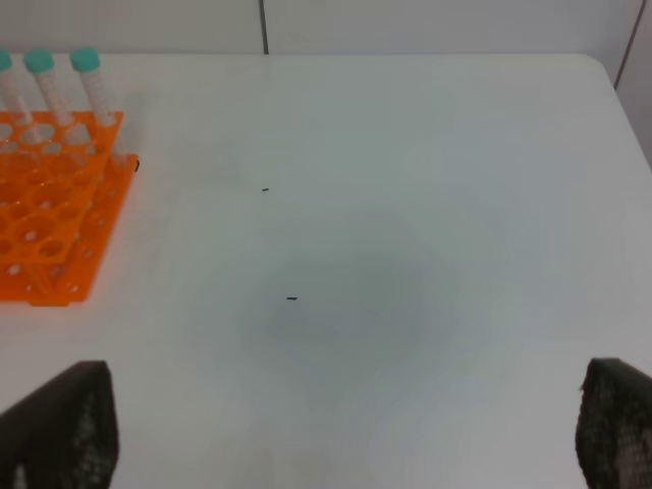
The actual distance between the point at <390, 195> and the point at <145, 118> is close to 0.266 metres.
The actual distance between the point at <390, 201> and the point at <228, 321> is close to 0.181 metres.
The actual distance between the point at <398, 439> and the point at <150, 346> is close to 0.186 metres.
The point at <145, 118> is farther from the camera than the point at <390, 201> by 0.085 metres.
